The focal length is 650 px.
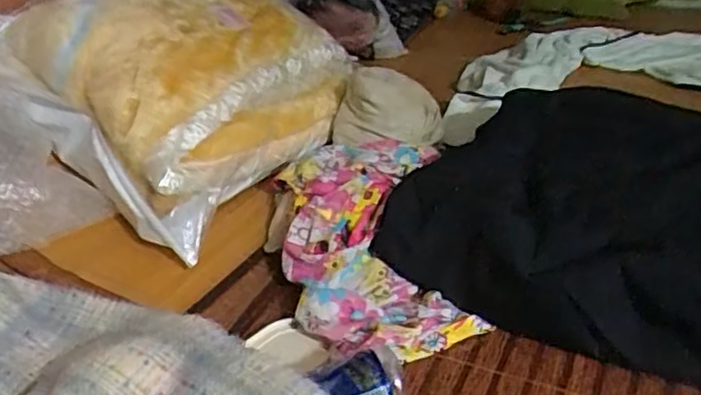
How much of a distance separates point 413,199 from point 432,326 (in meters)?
0.16

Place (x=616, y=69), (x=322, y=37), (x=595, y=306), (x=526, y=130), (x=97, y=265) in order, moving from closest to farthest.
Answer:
(x=595, y=306), (x=97, y=265), (x=526, y=130), (x=322, y=37), (x=616, y=69)

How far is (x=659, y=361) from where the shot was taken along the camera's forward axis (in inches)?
23.56

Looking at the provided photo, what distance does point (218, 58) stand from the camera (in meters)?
0.83

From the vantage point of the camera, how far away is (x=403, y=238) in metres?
0.73

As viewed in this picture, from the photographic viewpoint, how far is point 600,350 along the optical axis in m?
0.63

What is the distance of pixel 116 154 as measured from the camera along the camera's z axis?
30.08 inches

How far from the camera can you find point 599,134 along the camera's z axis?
78.8 cm

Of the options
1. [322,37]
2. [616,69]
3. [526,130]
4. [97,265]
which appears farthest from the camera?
[616,69]

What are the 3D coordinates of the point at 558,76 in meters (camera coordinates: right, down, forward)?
(0.358, -0.208, 1.115)

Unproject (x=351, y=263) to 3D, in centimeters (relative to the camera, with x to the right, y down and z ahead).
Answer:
(0.2, 7.3, 71.6)

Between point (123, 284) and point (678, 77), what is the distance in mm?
957

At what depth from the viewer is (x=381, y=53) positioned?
129.6cm

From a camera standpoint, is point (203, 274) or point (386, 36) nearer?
point (203, 274)

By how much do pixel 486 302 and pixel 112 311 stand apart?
1.264 feet

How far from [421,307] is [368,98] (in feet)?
1.14

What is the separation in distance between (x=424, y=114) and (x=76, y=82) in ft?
1.48

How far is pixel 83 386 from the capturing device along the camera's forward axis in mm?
533

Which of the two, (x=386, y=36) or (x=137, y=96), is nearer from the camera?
(x=137, y=96)

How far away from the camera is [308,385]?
0.55 meters

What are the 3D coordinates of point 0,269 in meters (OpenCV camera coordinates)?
(-0.376, 0.077, 0.697)

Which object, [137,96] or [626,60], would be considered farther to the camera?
[626,60]

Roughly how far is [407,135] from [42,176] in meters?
0.46
